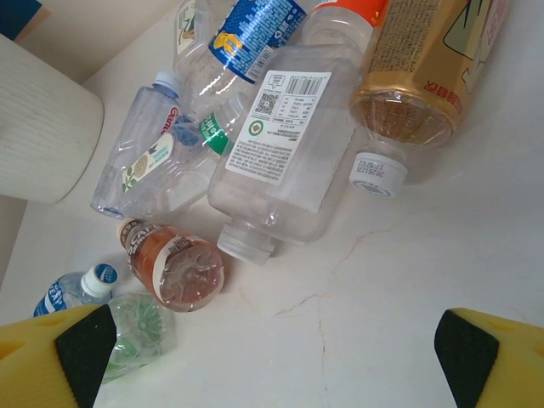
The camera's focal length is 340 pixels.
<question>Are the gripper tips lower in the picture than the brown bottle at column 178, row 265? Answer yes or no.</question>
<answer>Yes.</answer>
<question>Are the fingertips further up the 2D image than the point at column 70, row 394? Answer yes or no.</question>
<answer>Yes.</answer>
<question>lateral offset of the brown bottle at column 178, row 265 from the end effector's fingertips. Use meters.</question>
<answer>I'd say 0.069 m left.</answer>
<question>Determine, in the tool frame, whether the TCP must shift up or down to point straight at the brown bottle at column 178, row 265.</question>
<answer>Go down.</answer>
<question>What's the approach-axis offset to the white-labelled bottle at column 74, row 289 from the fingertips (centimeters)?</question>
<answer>That'd be 19.2 cm.</answer>
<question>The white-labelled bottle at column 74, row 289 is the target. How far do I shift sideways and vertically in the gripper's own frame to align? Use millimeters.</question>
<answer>You'd move 203 mm left and 158 mm down.</answer>
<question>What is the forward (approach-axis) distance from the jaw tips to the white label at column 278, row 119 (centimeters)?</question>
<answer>Roughly 17.1 cm.</answer>
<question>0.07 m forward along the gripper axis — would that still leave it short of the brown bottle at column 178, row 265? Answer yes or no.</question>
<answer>yes</answer>
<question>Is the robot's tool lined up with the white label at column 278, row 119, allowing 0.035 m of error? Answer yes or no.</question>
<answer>yes</answer>
